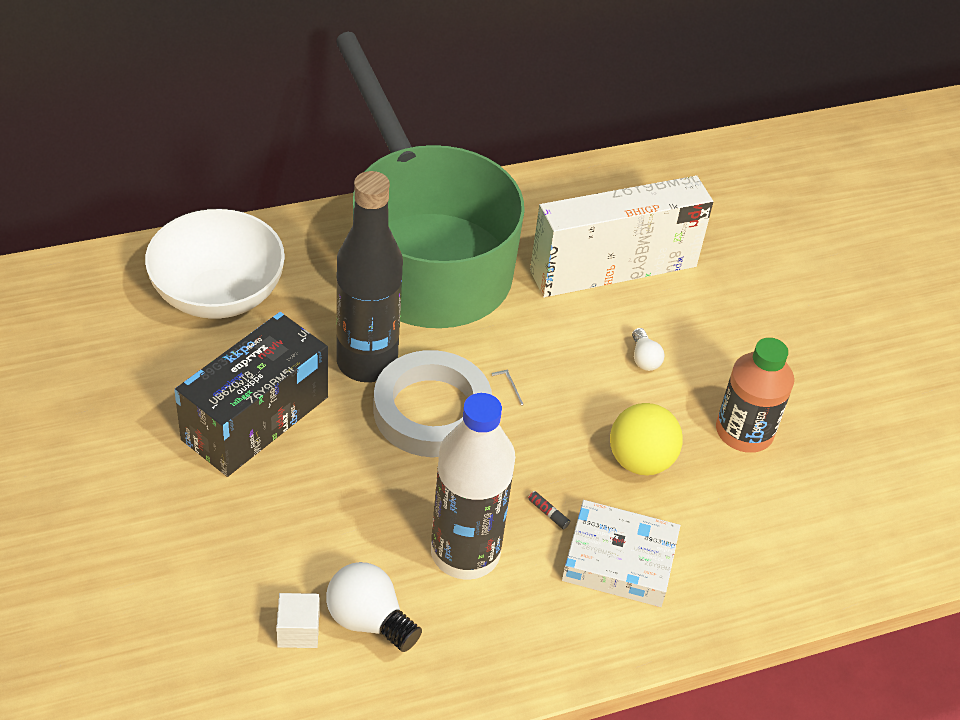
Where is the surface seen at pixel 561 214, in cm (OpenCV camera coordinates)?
(8.1, -14.4, 146.4)

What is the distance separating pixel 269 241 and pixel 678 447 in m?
0.46

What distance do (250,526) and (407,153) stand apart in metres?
0.43

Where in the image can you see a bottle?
(368, 285)

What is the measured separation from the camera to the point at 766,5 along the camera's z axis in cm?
186.5

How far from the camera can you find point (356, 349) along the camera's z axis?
1.39m

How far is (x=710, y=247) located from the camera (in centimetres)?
158.7

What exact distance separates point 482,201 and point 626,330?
8.11 inches

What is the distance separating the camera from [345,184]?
185.0 cm

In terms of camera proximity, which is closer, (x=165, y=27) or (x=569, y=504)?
(x=569, y=504)

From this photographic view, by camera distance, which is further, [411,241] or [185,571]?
[411,241]

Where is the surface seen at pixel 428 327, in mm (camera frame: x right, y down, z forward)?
(-51, -32, 1480)

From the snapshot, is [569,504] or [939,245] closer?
[569,504]

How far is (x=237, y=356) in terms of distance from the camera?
1.34 metres

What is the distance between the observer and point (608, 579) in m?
1.27

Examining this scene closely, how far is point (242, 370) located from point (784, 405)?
49.7 centimetres

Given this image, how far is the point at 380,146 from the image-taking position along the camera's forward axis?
71.74 inches

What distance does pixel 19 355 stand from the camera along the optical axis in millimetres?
1417
